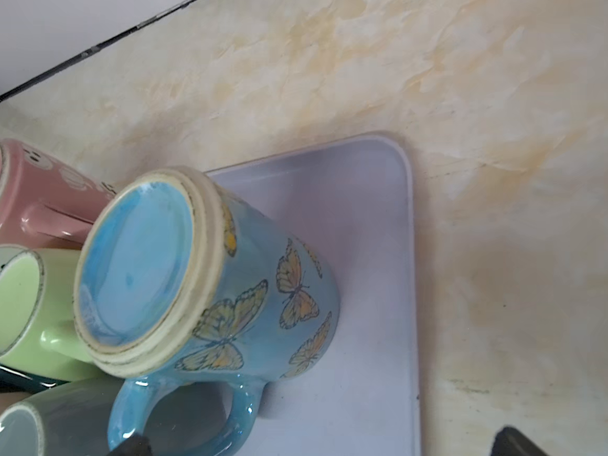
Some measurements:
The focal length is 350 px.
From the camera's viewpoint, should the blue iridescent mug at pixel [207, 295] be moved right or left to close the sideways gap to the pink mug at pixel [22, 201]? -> Left.
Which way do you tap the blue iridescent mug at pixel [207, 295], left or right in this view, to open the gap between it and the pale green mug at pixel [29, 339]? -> Right.
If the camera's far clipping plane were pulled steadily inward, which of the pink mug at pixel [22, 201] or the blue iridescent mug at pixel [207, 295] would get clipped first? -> The pink mug.
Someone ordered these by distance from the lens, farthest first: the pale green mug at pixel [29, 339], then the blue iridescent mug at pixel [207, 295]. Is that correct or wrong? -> Correct.
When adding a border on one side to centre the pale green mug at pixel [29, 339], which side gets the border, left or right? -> Left.
